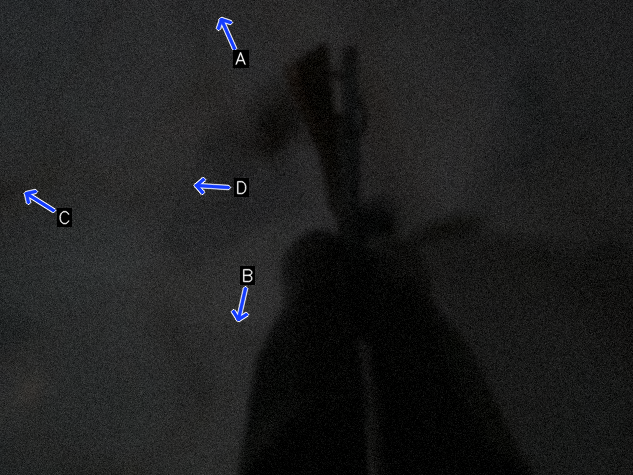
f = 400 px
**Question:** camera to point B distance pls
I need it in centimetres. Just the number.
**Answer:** 66.0

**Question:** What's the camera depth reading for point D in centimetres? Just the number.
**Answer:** 63.6

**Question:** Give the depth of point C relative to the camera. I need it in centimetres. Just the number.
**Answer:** 67.9

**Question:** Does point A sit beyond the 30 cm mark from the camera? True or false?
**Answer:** True.

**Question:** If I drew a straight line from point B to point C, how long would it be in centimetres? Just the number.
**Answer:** 42.4

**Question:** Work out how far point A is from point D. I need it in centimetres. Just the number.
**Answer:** 25.1

